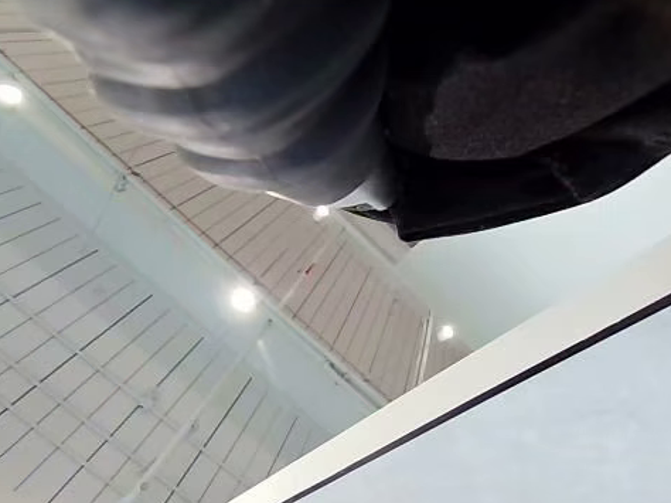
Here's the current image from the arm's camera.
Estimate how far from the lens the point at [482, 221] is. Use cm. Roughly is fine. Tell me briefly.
From where the picture was taken, the point at [482, 221] is about 10 cm away.

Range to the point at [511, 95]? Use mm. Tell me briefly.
The camera sees the point at [511, 95] at a depth of 83 mm.

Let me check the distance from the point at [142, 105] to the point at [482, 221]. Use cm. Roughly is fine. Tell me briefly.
The point at [142, 105] and the point at [482, 221] sit about 8 cm from each other.

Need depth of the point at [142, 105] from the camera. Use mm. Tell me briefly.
The camera sees the point at [142, 105] at a depth of 65 mm.

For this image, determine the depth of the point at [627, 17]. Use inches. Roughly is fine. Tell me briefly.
The point at [627, 17] has a depth from the camera of 3 in.

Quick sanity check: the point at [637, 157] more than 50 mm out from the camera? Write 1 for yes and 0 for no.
1

